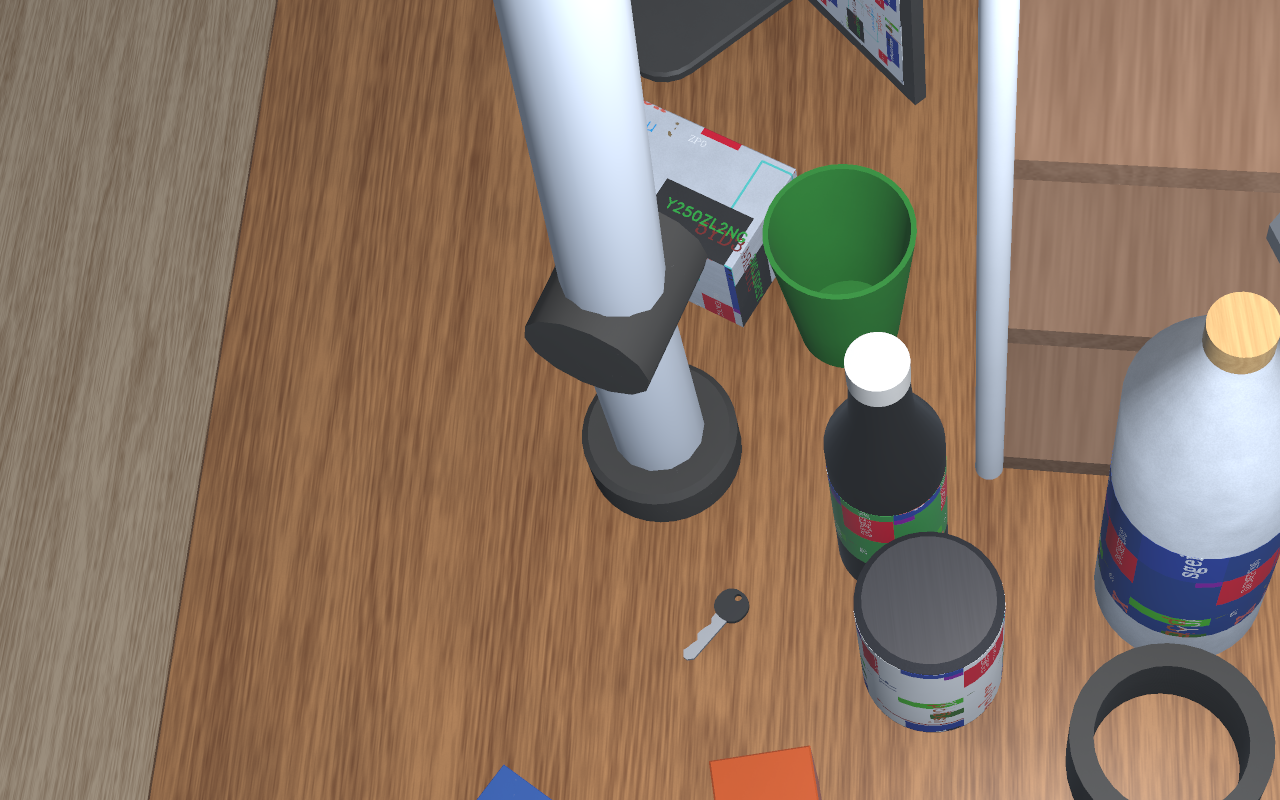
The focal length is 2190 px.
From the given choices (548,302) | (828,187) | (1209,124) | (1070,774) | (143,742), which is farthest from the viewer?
(143,742)

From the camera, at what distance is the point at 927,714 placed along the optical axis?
3.678ft

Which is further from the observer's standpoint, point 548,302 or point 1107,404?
point 1107,404

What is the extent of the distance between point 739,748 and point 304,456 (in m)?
0.310

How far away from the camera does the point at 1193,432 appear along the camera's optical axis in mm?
930

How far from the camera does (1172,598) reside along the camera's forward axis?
3.512ft

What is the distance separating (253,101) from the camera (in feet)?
7.787

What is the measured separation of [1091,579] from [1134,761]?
0.101 meters

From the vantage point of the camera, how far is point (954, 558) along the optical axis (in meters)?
1.078

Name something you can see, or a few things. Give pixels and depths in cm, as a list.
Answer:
- key (720,618): 119.5 cm
- can (930,630): 106.4 cm

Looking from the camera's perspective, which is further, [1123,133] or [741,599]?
[741,599]

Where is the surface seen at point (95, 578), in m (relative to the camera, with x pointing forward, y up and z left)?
(2.163, -0.176, 0.538)

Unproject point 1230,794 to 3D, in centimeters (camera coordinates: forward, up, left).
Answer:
(107.4, -19.3, -28.9)

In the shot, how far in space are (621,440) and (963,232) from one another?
25.1 cm

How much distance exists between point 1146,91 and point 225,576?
60.3 centimetres

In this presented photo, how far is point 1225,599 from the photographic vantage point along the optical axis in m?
1.068

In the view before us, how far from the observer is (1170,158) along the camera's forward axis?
901mm

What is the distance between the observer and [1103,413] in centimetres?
119.9
